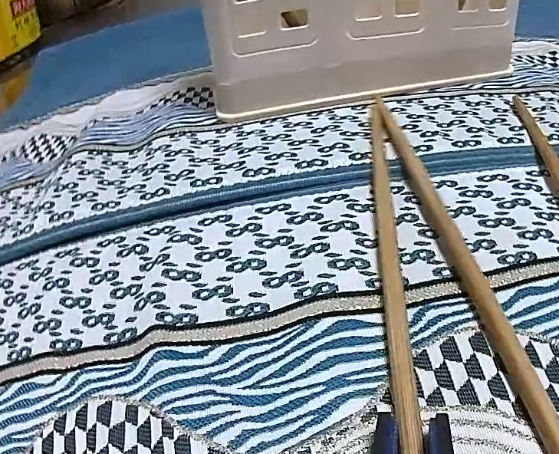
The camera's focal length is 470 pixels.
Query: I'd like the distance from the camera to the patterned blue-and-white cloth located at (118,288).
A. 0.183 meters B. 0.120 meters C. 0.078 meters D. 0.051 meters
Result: A
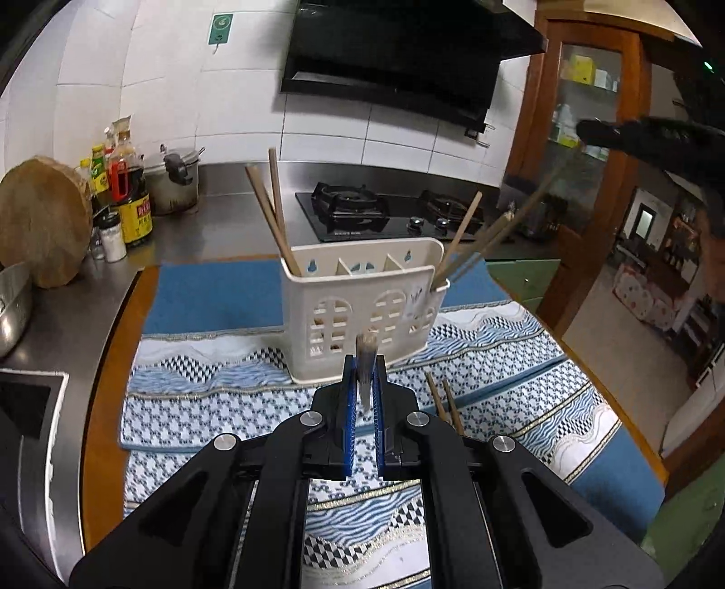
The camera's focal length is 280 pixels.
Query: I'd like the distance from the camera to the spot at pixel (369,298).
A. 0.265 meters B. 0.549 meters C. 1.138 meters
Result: A
